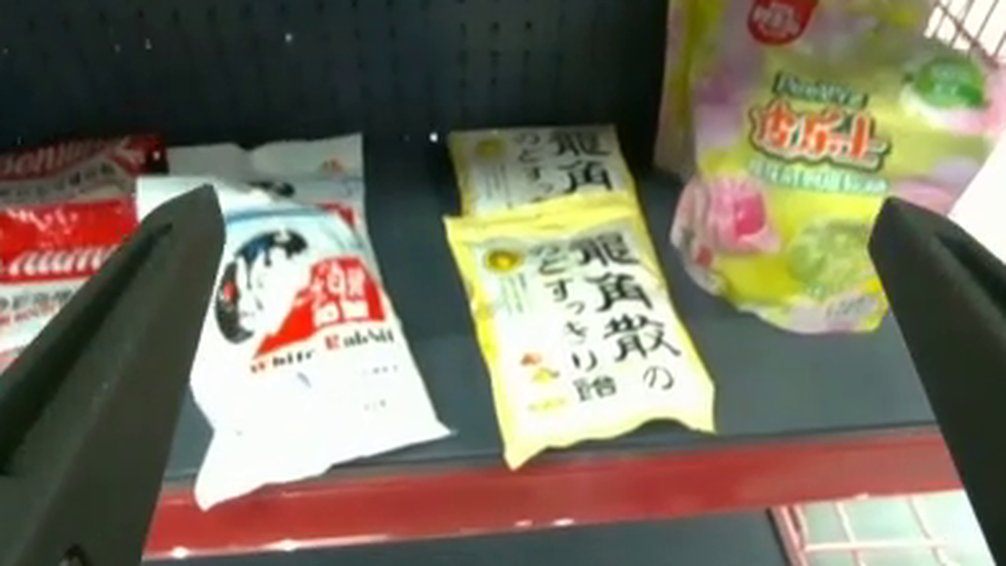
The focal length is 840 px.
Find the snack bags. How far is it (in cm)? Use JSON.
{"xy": [569, 297], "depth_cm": 48.4}
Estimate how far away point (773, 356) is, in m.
0.49
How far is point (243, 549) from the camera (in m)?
0.43
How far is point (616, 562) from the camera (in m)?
0.75
